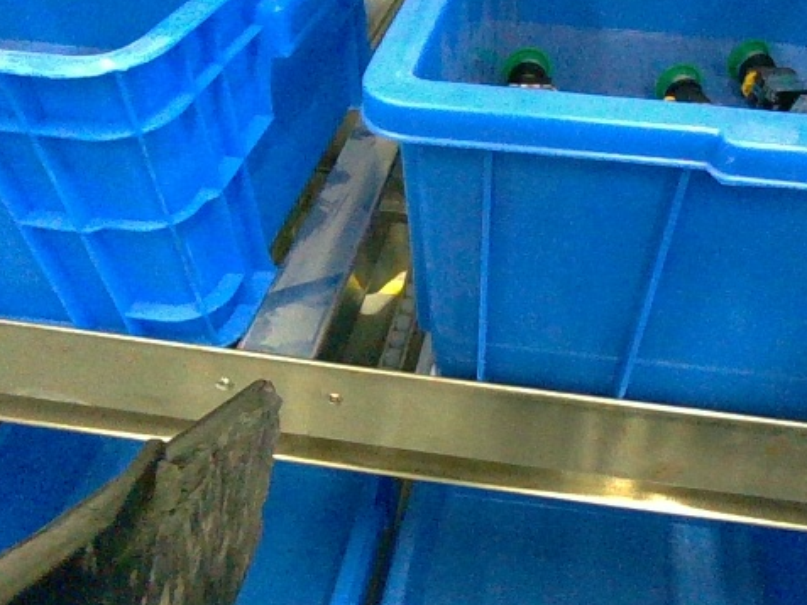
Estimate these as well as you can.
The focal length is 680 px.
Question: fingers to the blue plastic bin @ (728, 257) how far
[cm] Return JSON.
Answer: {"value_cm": 16.7}

